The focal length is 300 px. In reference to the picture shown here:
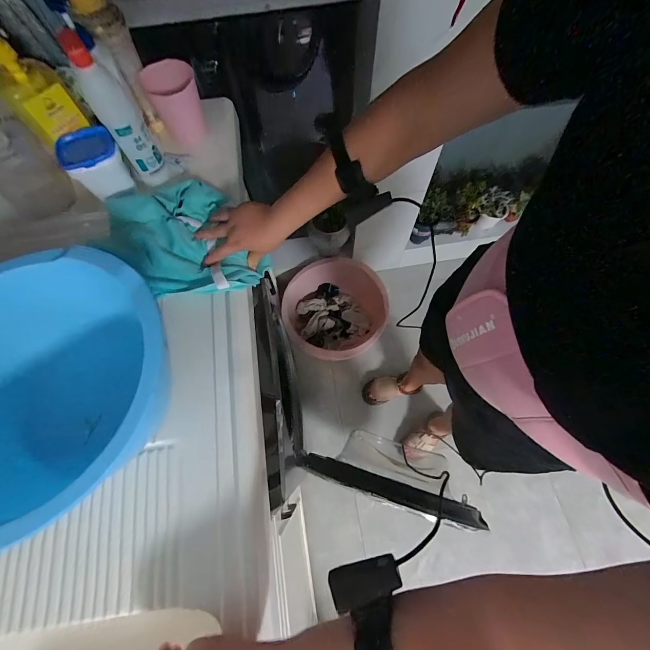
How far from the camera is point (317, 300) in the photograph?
1.44m

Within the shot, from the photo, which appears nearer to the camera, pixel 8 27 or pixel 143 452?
pixel 143 452

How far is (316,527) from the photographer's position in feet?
3.69

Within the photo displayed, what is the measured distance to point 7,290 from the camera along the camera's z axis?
0.42 meters

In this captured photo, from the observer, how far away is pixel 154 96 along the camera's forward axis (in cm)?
59.5

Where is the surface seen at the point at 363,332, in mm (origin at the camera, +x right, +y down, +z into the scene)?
(182, 35, 1432)

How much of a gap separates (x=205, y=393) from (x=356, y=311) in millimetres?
1003

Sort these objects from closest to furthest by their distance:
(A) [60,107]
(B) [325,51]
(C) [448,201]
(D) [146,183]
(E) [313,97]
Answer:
(A) [60,107], (D) [146,183], (B) [325,51], (E) [313,97], (C) [448,201]

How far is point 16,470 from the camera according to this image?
405 mm

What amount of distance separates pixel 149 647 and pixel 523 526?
48.82 inches

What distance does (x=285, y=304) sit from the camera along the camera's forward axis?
4.571ft

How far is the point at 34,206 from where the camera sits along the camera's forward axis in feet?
1.89

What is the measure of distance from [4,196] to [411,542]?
1508 mm

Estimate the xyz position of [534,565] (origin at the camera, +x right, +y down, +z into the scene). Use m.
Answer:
(0.743, 0.852, 1.064)

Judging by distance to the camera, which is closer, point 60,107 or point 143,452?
point 143,452

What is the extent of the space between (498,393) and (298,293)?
1111 millimetres

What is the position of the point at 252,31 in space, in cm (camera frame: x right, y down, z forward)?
(-17.1, -69.6, 71.3)

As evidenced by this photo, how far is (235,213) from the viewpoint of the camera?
1.710ft

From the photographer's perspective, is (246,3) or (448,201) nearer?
(246,3)

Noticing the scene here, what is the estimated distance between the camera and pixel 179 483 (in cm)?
48.1

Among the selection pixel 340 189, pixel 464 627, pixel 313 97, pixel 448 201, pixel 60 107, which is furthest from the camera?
pixel 448 201

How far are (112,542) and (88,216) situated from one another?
56.8 cm

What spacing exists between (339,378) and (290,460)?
0.57 meters
